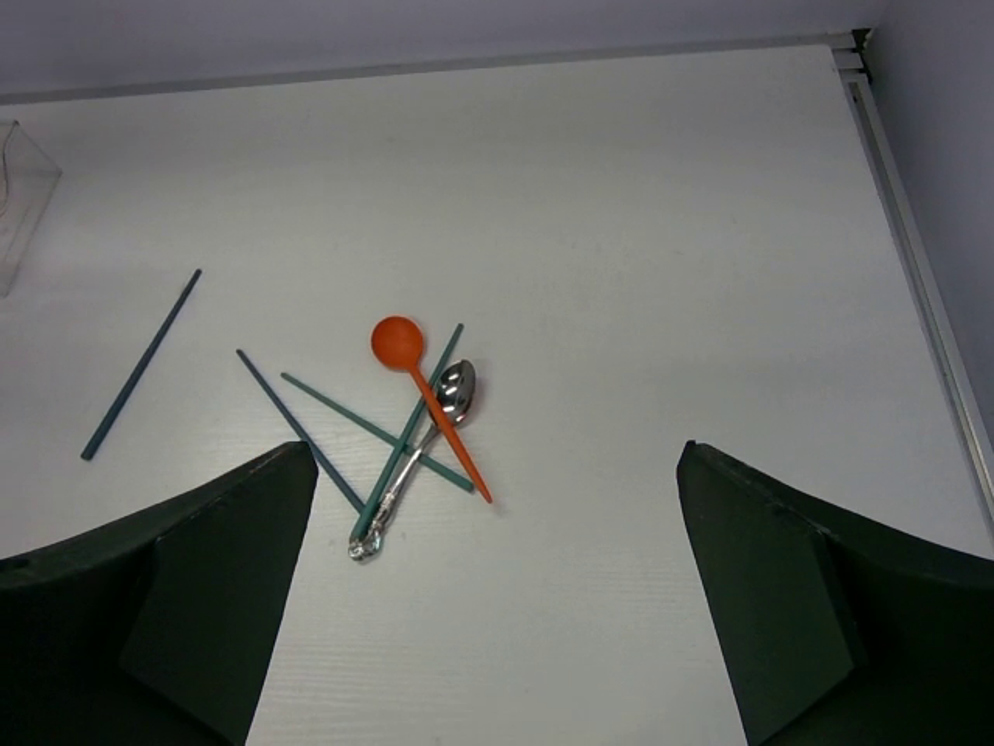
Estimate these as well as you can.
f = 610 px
The thin teal stick near (344, 411) sideways from the fingers: how far? Roughly is fine.
=> Left 0.12 m.
How far left/right must the TCP travel to sit in line with the orange spoon near (398, 342)? Roughly is fine.
=> Left 0.08 m.
After going 0.6 m forward, am I still short of the orange spoon near (398, 342)? Write 1 for yes and 0 for no.
=> 0
How far in front of the end effector tip, along its axis, is the thin teal stick near (344, 411)? Roughly is fine.
=> Roughly 0.21 m.
